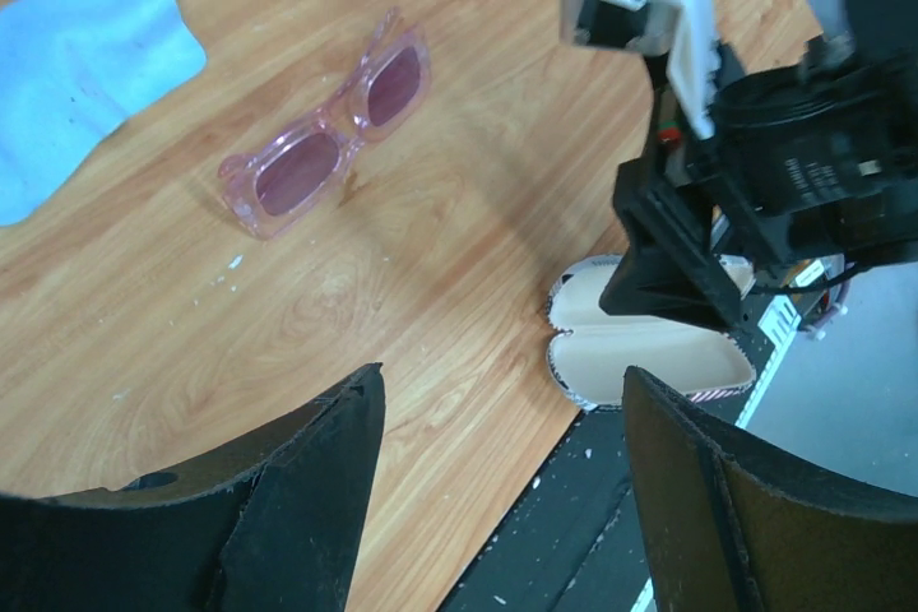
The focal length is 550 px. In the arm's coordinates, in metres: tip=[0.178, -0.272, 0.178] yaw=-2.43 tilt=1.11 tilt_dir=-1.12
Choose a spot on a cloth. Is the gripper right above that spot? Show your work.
Cloth: at (59, 89)
Spot straight below the gripper: (355, 383)
Offset right in the picture ≈ -0.140 m
Offset up in the picture ≈ 0.124 m
Picture right, in the arm's axes = (cos(yaw), sin(yaw)) = (cos(-2.43), sin(-2.43)) = (-0.757, -0.653)
Picture up, in the arm's axes = (-sin(yaw), cos(yaw)) = (0.653, -0.757)
Move = offset right · picture right + offset up · picture up = -0.140 · (-0.757, -0.653) + 0.124 · (0.653, -0.757) = (0.187, -0.002) m
New position = tip + move = (0.178, -0.272) + (0.187, -0.002) = (0.365, -0.274) m
Distance to move = √(0.187² + (-0.002)²) = 0.187 m
Lined up (within 0.02 m)? 0.187 ≥ 0.02, so no
